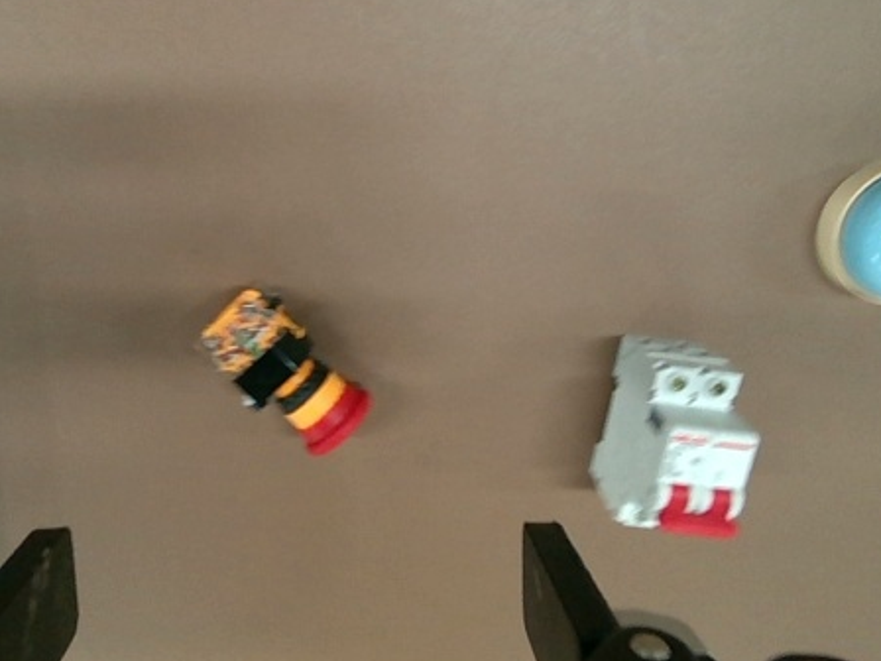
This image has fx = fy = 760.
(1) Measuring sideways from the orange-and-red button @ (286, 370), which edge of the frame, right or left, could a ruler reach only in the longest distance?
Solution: right
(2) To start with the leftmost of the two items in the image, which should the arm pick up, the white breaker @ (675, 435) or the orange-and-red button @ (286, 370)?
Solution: the orange-and-red button
